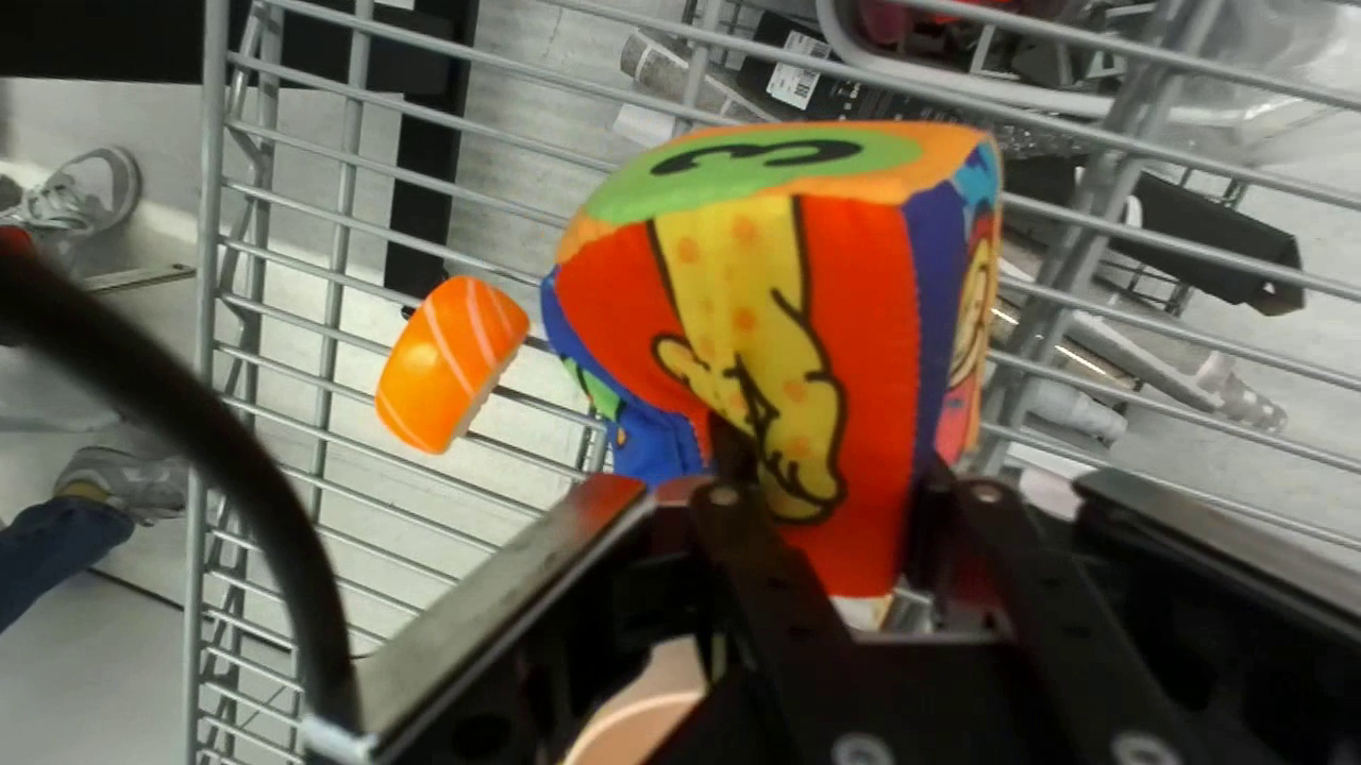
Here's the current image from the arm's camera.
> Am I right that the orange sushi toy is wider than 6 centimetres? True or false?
False
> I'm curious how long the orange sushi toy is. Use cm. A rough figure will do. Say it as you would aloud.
Five centimetres
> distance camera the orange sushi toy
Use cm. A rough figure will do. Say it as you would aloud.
Twenty-three centimetres
